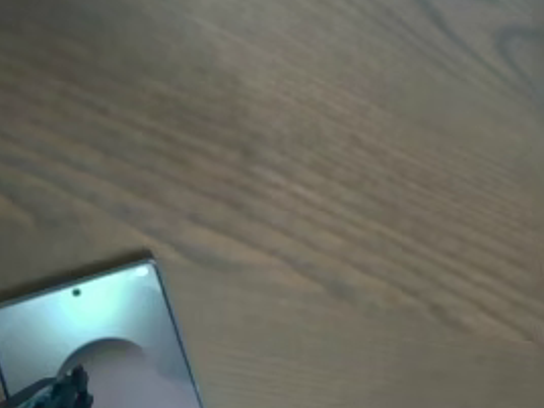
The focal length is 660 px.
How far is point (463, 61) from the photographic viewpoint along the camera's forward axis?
50.2cm

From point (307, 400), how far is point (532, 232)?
0.24 meters

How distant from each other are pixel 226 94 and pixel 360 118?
0.312 feet

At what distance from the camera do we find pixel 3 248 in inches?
12.79

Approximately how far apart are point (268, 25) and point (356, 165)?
104 mm

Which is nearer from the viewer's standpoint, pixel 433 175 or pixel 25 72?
pixel 25 72

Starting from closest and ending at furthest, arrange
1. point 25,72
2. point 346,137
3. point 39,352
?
point 39,352 → point 25,72 → point 346,137

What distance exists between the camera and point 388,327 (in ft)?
1.35

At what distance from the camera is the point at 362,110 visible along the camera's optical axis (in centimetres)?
44.1

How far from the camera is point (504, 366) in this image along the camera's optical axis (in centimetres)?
44.9

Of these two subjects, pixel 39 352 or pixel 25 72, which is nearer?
pixel 39 352

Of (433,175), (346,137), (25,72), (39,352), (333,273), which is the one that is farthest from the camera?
(433,175)

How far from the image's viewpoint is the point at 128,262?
0.35m

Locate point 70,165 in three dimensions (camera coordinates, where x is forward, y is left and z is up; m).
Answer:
(0.346, 0.095, 0.019)

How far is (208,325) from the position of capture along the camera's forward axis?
0.36 metres

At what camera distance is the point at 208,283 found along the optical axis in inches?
14.33

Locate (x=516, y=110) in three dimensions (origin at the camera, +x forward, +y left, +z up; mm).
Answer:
(519, -202, 77)

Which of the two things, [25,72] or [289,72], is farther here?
[289,72]

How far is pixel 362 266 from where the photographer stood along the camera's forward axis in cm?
41.2

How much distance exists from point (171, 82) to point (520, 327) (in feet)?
0.98

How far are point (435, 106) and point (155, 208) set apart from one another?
0.23m

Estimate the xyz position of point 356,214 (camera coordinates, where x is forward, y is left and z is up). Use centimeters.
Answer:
(41.9, -5.5, -0.7)

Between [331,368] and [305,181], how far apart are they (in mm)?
112
